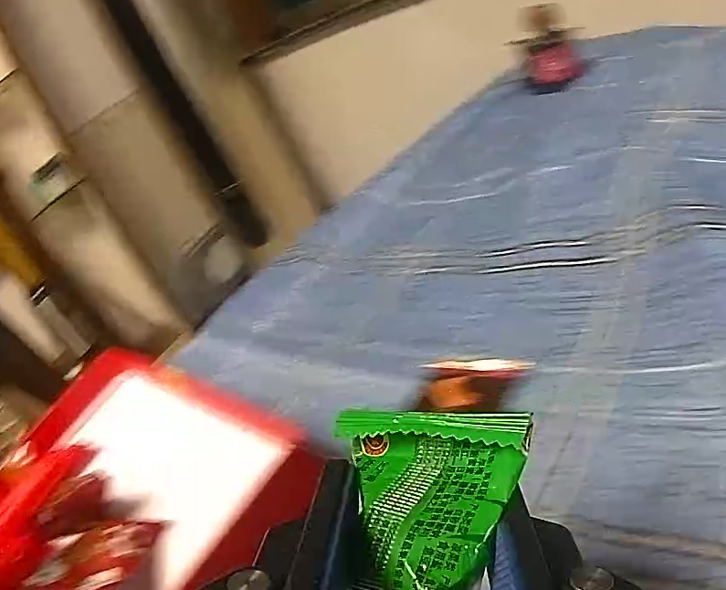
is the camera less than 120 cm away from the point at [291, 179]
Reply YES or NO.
NO.

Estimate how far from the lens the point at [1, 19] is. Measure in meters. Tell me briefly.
The estimated depth of the point at [1, 19] from the camera is 1.517 m.

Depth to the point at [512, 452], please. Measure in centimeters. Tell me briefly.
The depth of the point at [512, 452] is 10.0 cm.

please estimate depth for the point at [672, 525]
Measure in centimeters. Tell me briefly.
The point at [672, 525] lies at roughly 15.4 cm from the camera.

